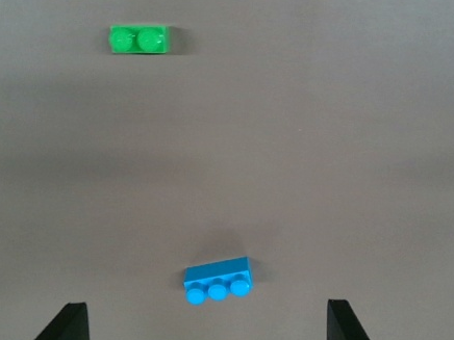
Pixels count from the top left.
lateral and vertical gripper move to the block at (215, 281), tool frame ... left 2.0 centimetres, down 15.0 centimetres
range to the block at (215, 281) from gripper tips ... 42.4 centimetres
